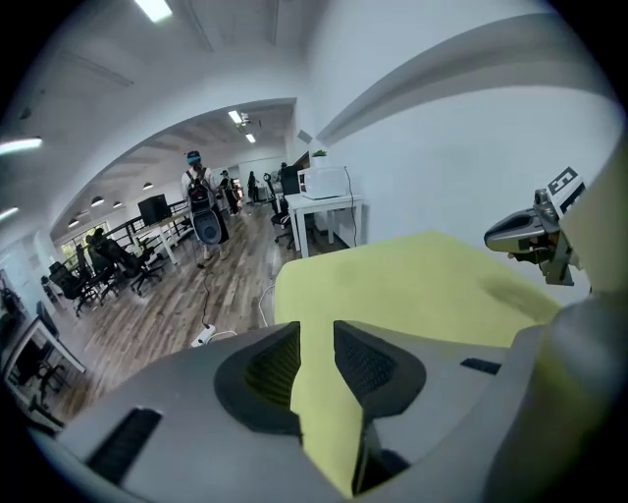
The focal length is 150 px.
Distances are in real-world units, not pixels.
As the crow flies, the spot at 189,278 to the spot at 255,310 is 1.27 meters.
The 3D distance between the spot at 409,314 and the spot at 285,214 comes to 2.06 meters.
A straight line from the spot at 234,255 to the spot at 271,273 would be 0.88 meters long.
From the viewpoint of this photo, the spot at 189,278 is 1.62 meters away.
Given the spot at 409,314 and the spot at 285,214, the farther one from the lens is the spot at 285,214.
The camera is separated from the spot at 258,264 by 1.79 meters.
